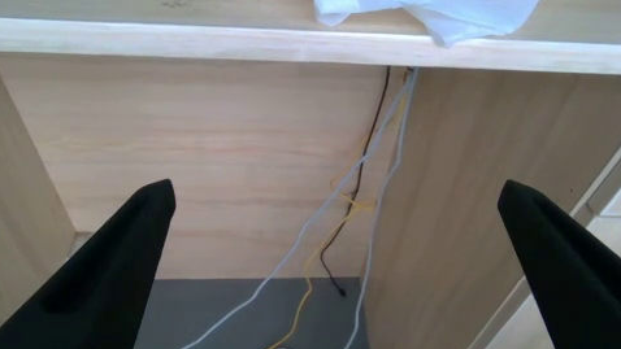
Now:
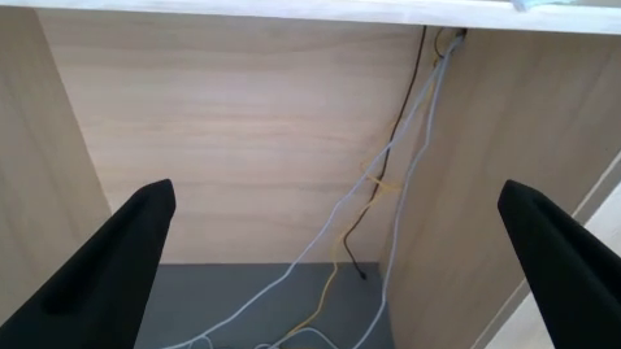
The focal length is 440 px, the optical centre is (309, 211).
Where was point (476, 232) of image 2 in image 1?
[445, 261]
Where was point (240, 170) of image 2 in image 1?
[207, 186]
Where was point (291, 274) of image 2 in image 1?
[264, 290]
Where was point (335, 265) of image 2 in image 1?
[309, 282]
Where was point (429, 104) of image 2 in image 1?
[402, 118]
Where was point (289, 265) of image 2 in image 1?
[261, 280]
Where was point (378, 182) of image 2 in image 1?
[350, 199]
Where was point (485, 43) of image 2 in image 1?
hidden
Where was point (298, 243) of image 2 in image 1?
[272, 259]
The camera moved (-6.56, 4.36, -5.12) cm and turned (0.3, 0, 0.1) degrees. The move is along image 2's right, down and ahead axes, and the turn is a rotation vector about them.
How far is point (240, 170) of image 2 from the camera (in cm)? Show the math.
In image 1: (207, 186)
Lens distortion: small
With the camera's turn undone = (207, 186) rotated by (-0.3, 0, -0.1) degrees = (207, 188)
Shift in x = 207 − 240 = -33 px
Pixels from centre = 207 − 309 = -102 px
Depth = (focal length × move right − pixels from centre × move ahead) / shift = (440 × (-6.56) − (-102) × (-5.12)) / (-33) = (-2886.4 − 522.24) / (-33) = -3408.64 / (-33) = 103.3 cm
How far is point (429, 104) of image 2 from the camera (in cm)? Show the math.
In image 1: (402, 118)
Lens distortion: small
With the camera's turn undone = (402, 118) rotated by (-0.3, 0, -0.1) degrees = (402, 120)
Shift in x = 402 − 429 = -27 px
Pixels from centre = 402 − 309 = 93 px
Depth = (focal length × move right − pixels from centre × move ahead) / shift = (440 × (-6.56) − 93 × (-5.12)) / (-27) = (-2886.4 − (-476.16)) / (-27) = -2410.24 / (-27) = 89.3 cm
